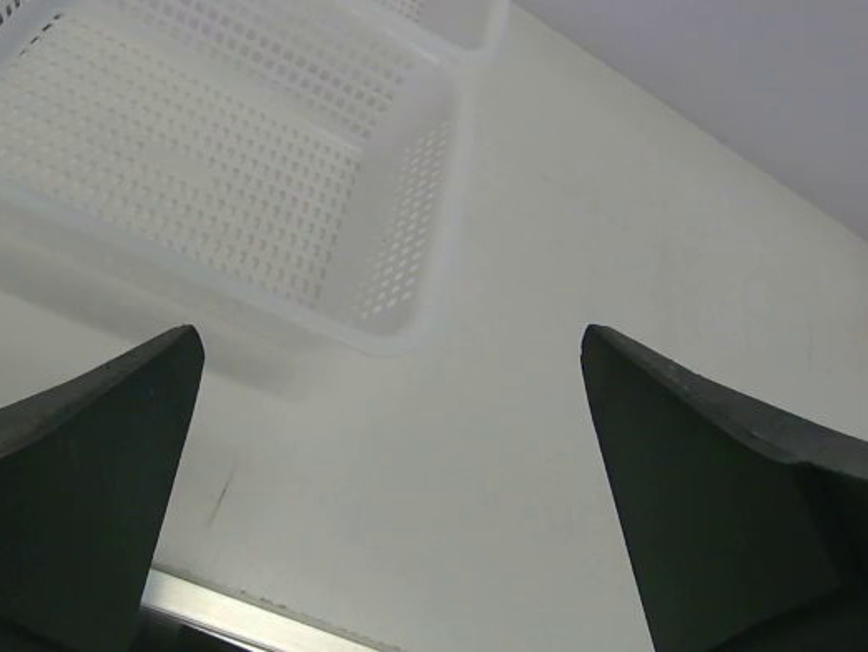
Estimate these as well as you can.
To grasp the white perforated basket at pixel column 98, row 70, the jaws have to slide left.
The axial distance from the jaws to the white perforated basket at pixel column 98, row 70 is 32.7 cm.
